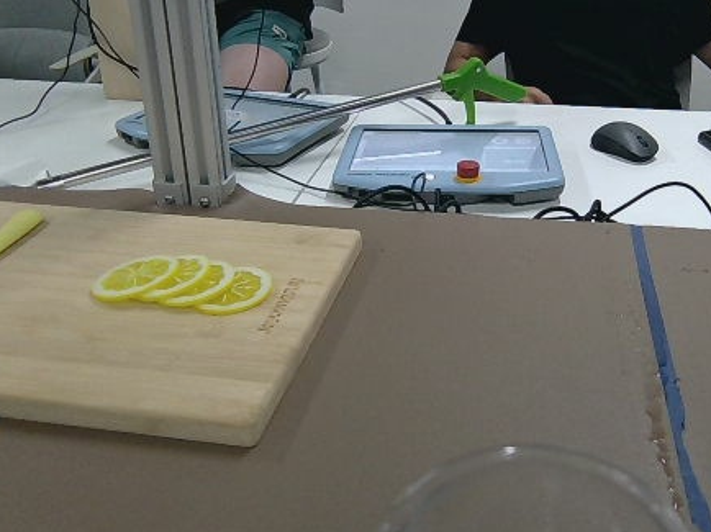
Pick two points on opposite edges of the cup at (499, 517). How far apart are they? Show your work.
True size ≈ 14.7 cm
Edges: (387, 517), (679, 517)
Size in the image = 679 − 387 = 292 px
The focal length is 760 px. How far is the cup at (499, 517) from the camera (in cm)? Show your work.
Depth = focal length × true size / size in the image = 760 × 14.7 / 292 = 38.3 cm
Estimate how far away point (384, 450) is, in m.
0.42
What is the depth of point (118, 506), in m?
0.38
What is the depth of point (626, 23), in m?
1.47
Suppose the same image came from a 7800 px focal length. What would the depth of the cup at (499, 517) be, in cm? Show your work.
Depth = focal length × true size / size in the image = 7800 × 14.7 / 292 = 392.7 cm
